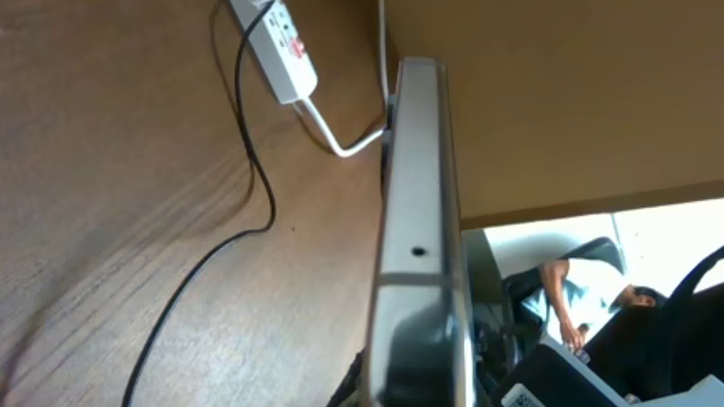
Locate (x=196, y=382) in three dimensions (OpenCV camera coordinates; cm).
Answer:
(-11.6, 12.7, 40.6)

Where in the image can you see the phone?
(419, 216)

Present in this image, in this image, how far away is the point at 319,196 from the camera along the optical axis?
0.606 m

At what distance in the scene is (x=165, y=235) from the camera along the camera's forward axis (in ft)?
1.340

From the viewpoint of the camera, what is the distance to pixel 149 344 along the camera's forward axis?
0.378m

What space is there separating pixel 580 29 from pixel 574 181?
27.2cm

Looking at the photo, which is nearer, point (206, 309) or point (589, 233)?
point (206, 309)

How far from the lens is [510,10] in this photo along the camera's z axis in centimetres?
82.8

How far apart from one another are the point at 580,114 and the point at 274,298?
24.49 inches

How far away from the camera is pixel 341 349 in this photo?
1.906 feet

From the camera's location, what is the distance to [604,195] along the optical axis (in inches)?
36.61

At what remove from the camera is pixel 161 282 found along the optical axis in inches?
15.62

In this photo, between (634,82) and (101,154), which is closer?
(101,154)

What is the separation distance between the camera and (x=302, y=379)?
513 millimetres

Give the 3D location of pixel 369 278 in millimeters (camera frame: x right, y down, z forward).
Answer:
(11, 91, 667)

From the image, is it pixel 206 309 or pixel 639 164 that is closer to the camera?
pixel 206 309

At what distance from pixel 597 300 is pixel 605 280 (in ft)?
0.344

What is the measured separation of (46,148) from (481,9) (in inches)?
27.01
